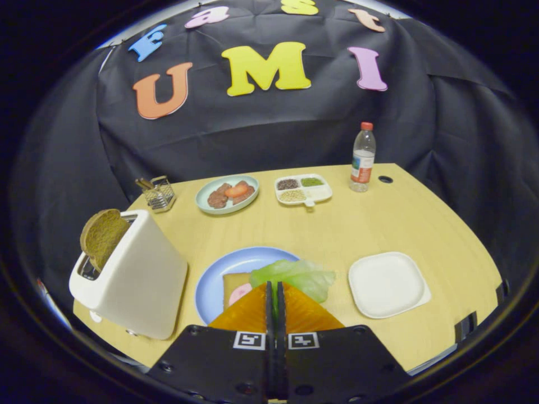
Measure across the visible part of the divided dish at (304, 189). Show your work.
Real size ≈ 17.2 cm
Opposite edges: (274, 190), (332, 190)
Size in pixels = 332 - 274 = 58 px
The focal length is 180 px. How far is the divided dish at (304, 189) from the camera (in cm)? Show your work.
Depth = focal length * real size / size in pixels = 180 * 17.2 / 58 = 53.4 cm
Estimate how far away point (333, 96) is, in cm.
64.2
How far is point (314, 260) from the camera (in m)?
0.33
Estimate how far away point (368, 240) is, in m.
0.36
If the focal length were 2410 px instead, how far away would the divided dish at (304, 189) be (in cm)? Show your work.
Depth = focal length * real size / size in pixels = 2410 * 17.2 / 58 = 714.7 cm
